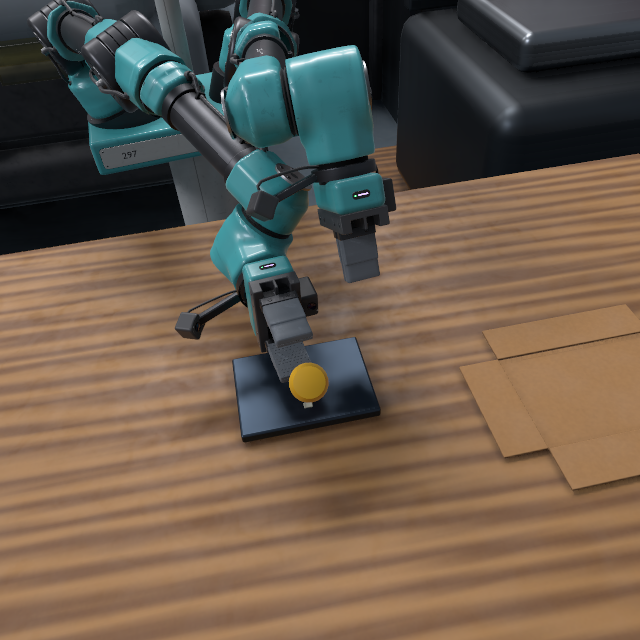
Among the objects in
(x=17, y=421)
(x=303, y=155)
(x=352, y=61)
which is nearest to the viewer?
(x=352, y=61)

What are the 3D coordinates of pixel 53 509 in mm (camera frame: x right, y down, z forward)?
(-277, 197, 597)

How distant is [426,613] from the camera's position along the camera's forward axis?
505 mm

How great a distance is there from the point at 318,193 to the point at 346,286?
20.7 cm

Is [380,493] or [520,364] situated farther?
[520,364]

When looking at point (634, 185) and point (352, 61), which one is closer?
point (352, 61)

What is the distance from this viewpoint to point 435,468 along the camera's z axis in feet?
1.990

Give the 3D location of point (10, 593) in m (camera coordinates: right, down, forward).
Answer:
(-0.290, 0.256, 0.538)

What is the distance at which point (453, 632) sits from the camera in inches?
19.42

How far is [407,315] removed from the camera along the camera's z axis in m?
0.773

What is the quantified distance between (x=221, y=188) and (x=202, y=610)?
1.147 meters

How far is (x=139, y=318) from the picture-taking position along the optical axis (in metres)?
0.798

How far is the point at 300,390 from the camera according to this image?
0.561 m

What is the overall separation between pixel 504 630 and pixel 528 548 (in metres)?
0.080

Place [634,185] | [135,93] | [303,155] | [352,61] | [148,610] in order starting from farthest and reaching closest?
[303,155], [634,185], [135,93], [352,61], [148,610]

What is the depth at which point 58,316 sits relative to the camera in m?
0.810

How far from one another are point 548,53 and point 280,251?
113.6 cm

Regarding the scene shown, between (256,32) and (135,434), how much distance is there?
528mm

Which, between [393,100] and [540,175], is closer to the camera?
[540,175]

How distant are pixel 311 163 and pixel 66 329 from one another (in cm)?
42.8

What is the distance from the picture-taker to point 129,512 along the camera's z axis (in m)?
0.590

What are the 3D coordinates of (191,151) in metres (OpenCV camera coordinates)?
(-0.295, -0.386, 1.316)

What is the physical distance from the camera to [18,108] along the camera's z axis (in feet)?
5.897
